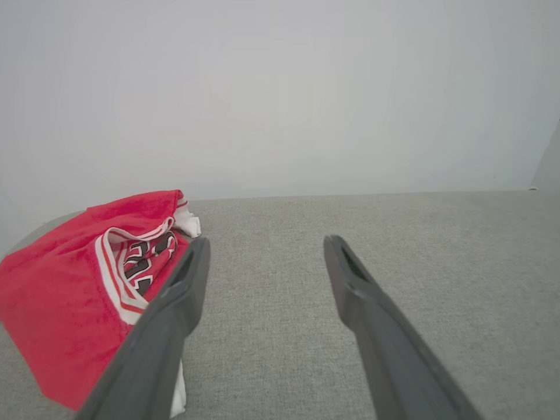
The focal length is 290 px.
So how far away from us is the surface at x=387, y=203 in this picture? 42.9 centimetres.
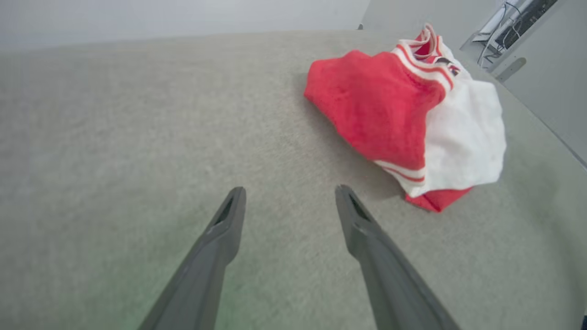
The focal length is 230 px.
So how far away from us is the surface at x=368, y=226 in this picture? 7.7 centimetres.
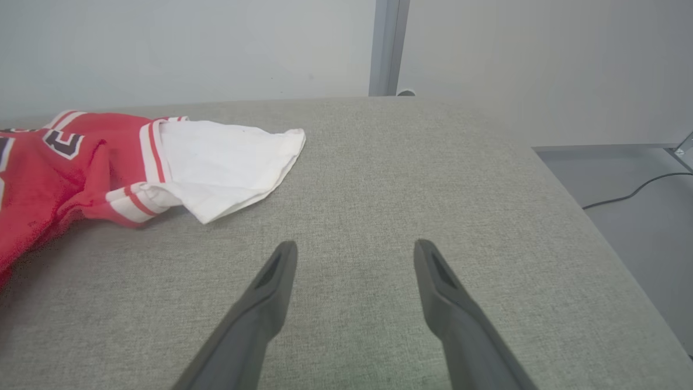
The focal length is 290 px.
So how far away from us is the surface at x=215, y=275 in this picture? 18.9 centimetres.
